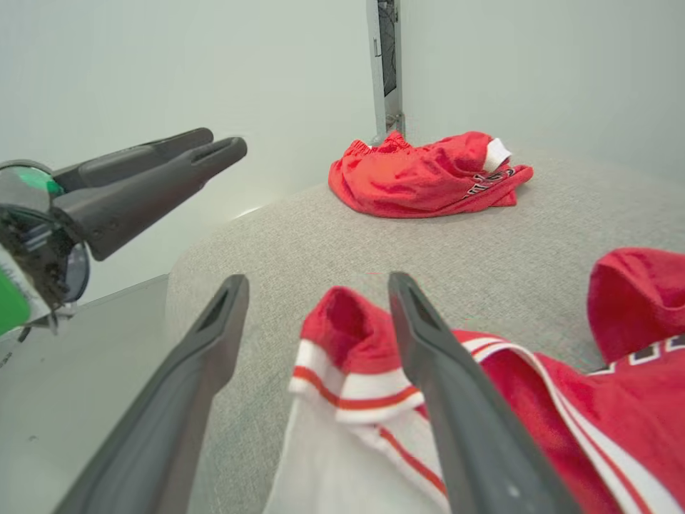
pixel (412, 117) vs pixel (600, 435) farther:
pixel (412, 117)
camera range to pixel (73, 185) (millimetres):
173
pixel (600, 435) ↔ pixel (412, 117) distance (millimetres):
1016
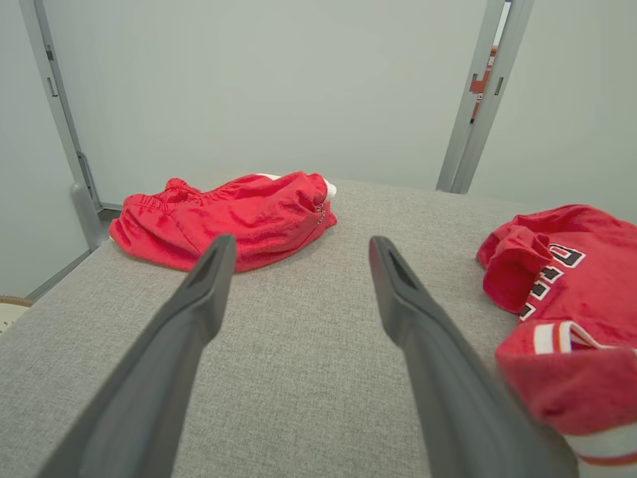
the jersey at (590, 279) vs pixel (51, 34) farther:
pixel (51, 34)
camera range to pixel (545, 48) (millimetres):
629
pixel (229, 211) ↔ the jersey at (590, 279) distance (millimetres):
296
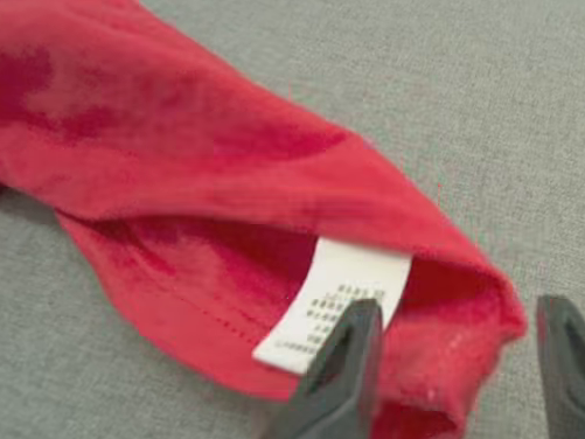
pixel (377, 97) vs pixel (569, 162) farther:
pixel (377, 97)
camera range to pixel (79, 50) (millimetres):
191
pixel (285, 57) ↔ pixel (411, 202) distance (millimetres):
153
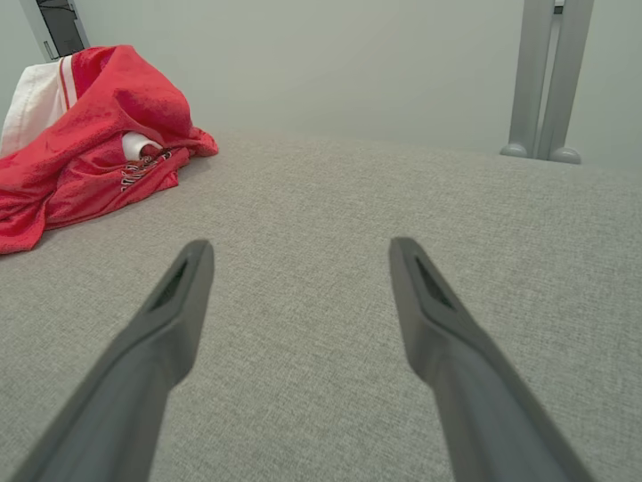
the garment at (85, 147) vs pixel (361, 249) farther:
garment at (85, 147)
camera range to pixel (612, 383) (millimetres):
201
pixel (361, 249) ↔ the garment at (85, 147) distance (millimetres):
245
